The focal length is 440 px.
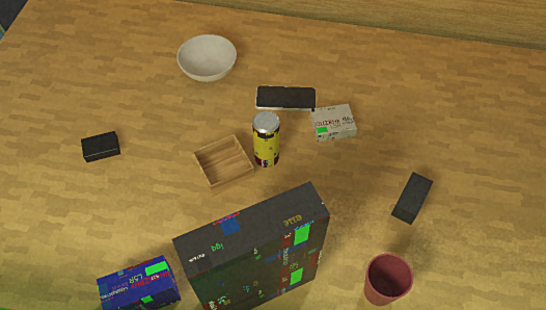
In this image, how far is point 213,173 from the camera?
3.122 ft

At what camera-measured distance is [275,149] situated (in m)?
0.912

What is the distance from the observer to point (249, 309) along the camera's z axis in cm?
78.9

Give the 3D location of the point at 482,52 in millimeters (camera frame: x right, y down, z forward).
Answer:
(540, -262, 1152)

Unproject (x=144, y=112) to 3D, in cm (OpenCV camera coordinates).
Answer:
(-29.6, -9.6, 104.6)

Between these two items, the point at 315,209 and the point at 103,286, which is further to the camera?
the point at 103,286

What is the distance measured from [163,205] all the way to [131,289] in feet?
0.705

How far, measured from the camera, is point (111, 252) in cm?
85.8

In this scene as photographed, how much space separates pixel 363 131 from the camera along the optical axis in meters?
1.014

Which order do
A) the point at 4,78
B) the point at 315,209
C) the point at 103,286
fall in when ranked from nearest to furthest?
the point at 315,209, the point at 103,286, the point at 4,78

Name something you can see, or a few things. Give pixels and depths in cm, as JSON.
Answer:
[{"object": "box", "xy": [412, 198], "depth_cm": 86.8}, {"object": "can", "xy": [266, 138], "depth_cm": 86.9}]

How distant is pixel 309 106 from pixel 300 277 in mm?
429

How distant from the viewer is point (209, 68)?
1117mm

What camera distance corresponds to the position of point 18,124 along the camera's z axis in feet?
3.375

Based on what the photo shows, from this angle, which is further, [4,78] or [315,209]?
[4,78]

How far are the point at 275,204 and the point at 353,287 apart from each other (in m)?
0.319

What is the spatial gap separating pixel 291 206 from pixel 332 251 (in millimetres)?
299

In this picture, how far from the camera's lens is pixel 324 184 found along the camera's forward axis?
3.078ft
